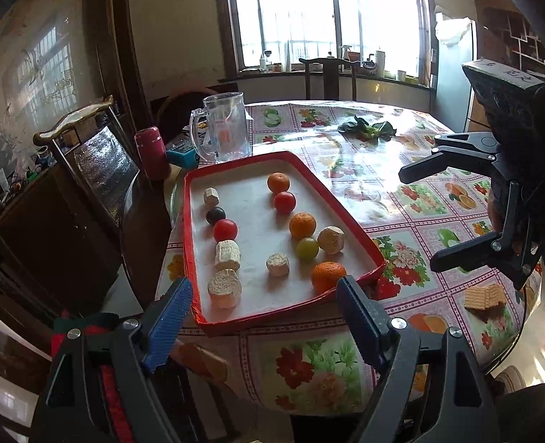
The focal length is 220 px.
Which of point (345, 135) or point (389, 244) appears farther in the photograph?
point (345, 135)

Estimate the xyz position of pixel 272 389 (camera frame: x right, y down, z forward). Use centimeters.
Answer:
(0.2, 16.1, 16.6)

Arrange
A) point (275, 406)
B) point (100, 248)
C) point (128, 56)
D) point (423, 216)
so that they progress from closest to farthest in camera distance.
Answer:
point (275, 406), point (423, 216), point (100, 248), point (128, 56)

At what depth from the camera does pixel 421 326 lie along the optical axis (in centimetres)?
17.6

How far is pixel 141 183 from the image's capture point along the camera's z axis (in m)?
0.502

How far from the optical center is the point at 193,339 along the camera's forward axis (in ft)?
0.651

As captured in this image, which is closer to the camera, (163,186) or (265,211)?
(265,211)

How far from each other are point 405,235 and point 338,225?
0.104m

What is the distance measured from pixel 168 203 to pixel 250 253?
0.829ft

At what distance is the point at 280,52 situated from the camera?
143.2 cm

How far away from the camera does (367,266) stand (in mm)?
239

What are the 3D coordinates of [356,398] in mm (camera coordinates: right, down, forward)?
(77, 158, 140)

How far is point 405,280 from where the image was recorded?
0.223 metres

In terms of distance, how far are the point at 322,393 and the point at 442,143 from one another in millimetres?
270

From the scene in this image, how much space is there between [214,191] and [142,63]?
183.2cm

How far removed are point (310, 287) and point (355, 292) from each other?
137mm

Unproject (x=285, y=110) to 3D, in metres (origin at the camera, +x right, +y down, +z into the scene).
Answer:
(0.040, -0.329, 0.593)

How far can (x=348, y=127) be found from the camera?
549 mm

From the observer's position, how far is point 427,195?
1.115 feet

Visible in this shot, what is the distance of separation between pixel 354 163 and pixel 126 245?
0.477 metres

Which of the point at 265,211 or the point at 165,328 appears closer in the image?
the point at 165,328

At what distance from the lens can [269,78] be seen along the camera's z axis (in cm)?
146.6

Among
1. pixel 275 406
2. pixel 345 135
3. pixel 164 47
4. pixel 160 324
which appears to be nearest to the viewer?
pixel 160 324
